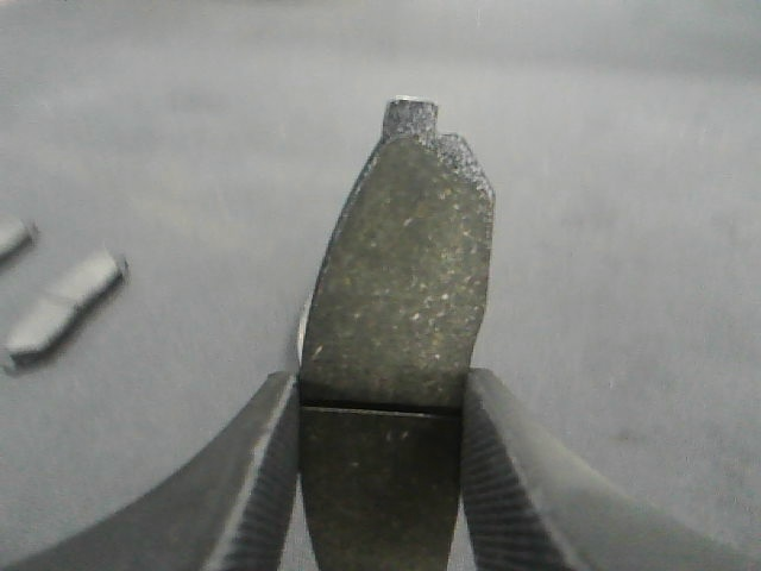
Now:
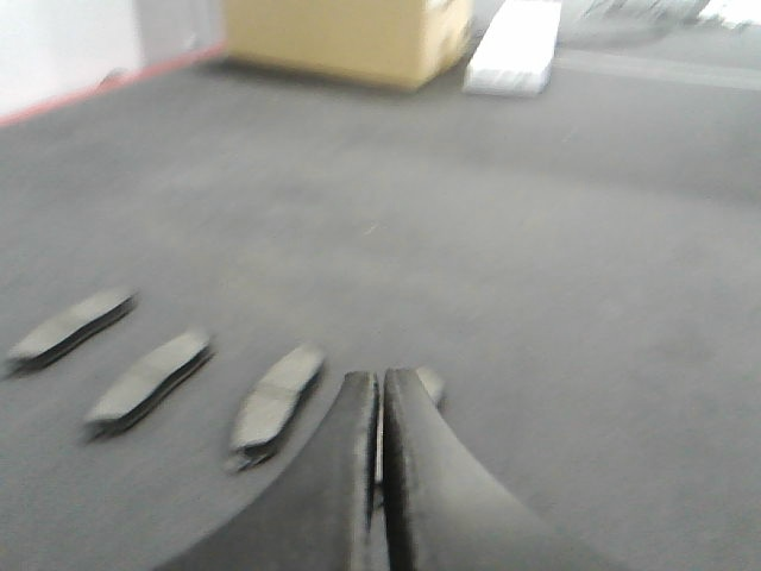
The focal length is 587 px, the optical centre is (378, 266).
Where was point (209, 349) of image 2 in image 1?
[123, 271]
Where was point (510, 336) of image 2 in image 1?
hidden
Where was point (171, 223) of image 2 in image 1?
[63, 145]
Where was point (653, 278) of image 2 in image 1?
[562, 153]
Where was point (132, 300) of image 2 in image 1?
[30, 230]
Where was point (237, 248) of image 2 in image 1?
[139, 165]
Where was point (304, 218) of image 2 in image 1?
[209, 127]
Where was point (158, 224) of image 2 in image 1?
[49, 148]
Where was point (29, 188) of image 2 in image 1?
out of view
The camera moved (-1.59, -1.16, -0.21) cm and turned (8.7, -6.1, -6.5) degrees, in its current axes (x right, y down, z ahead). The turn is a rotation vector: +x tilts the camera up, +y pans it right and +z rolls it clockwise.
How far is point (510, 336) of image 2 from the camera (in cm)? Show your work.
In image 1: hidden, so can't triangulate
Depth by eye: about 49.6 cm
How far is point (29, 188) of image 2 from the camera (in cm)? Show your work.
In image 1: out of view, so can't triangulate
Depth by eye: about 72.2 cm
